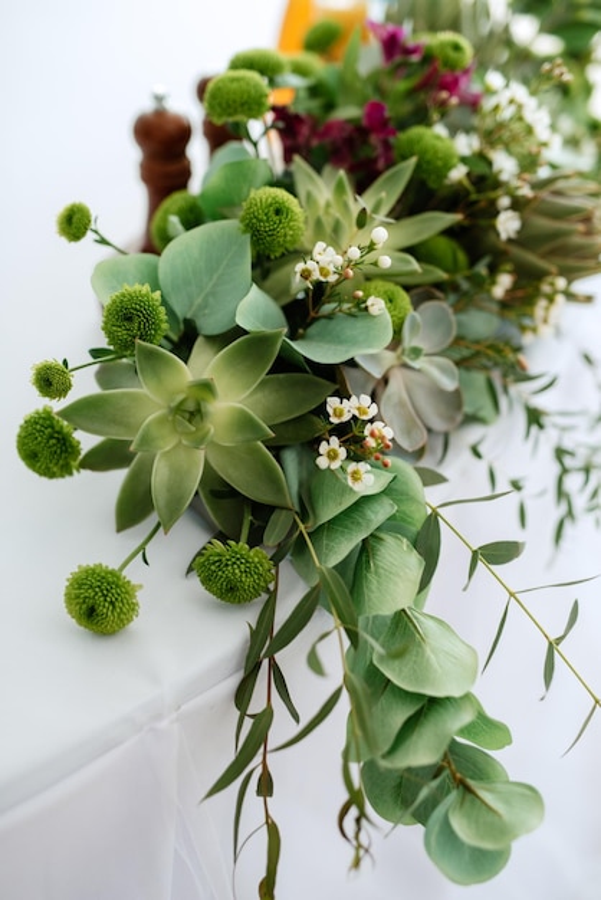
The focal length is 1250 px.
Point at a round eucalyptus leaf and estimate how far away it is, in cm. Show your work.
Pixel: (424, 654)
Opposite edges: (374, 626), (473, 682)
Span in pixels = √((473 − 374)² + (682 − 626)²) = 114 px
Actual span ≈ 5.0 cm
Depth = focal length × actual span ÷ span in pixels = 1250 × 5.0 ÷ 114 = 54.8 cm
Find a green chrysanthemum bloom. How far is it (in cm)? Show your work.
Pixel: (233, 571)
Opposite edges: (193, 562), (272, 580)
Span in pixels = √((272 − 193)² + (580 − 562)²) = 81 px
Actual span ≈ 3.8 cm
Depth = focal length × actual span ÷ span in pixels = 1250 × 3.8 ÷ 81 = 58.6 cm
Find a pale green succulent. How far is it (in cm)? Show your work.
Pixel: (197, 423)
Opposite edges: (91, 466), (327, 383)
Span in pixels = √((327 − 91)² + (466 − 383)²) = 250 px
Actual span ≈ 11.8 cm
Depth = focal length × actual span ÷ span in pixels = 1250 × 11.8 ÷ 250 = 59.0 cm
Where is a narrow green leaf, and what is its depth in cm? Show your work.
Pixel: (240, 807)
Opposite edges: (235, 859), (246, 772)
Span in pixels = √((246 − 235)² + (859 − 772)²) = 88 px
Actual span ≈ 3.8 cm
Depth = focal length × actual span ÷ span in pixels = 1250 × 3.8 ÷ 88 = 54.0 cm
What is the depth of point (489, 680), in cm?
73.7
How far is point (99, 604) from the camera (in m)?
0.576
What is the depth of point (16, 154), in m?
0.979
